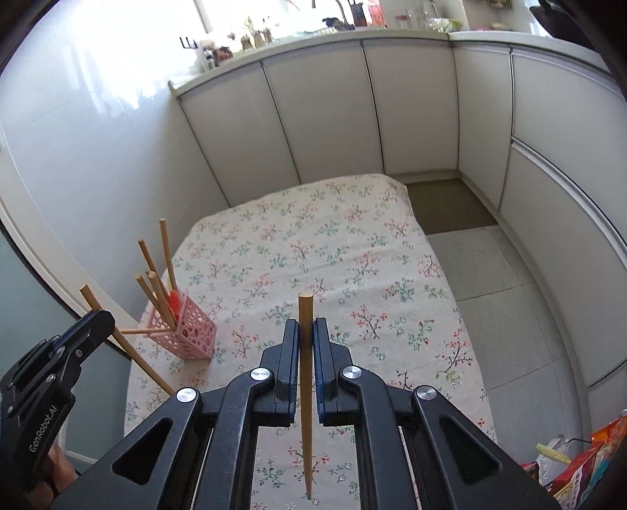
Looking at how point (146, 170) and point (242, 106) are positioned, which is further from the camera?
point (242, 106)

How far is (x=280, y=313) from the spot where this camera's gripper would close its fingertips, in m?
0.268

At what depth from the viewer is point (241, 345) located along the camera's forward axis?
36.6 centimetres

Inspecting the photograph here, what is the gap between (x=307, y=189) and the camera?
622 mm

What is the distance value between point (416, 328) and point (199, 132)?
112.3cm

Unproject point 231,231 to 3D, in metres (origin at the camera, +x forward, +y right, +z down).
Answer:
(0.603, -0.194, -0.087)

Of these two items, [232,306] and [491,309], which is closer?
[232,306]

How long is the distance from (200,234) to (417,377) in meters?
0.629

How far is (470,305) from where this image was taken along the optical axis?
1.996ft

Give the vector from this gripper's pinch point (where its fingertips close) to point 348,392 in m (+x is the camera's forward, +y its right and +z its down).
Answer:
(-0.057, 0.013, 0.006)

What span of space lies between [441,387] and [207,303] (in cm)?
43.4

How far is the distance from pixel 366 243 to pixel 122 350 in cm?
55.4

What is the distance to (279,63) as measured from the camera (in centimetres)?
68.9

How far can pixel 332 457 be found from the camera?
0.733 feet

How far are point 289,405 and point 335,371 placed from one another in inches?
0.85

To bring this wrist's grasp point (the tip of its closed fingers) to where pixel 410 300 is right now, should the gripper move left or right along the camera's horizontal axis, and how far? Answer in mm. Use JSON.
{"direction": "right", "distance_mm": 159}

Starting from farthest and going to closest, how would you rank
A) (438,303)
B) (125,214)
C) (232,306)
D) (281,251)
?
(125,214), (281,251), (232,306), (438,303)

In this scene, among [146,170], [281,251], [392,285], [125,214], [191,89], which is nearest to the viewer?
[392,285]

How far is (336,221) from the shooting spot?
1.711 feet

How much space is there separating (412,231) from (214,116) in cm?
94.1

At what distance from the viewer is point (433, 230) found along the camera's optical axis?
85.8 cm

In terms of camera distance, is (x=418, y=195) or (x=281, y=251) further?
(x=418, y=195)

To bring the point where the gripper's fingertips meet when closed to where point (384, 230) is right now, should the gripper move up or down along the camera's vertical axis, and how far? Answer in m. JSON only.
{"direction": "up", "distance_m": 0.105}

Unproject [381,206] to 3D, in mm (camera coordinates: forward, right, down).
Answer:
(514, 170, -133)

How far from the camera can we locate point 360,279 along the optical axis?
0.399 metres

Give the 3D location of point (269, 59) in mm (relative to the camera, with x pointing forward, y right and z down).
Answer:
(677, -143, -800)

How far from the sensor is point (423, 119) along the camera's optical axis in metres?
0.818
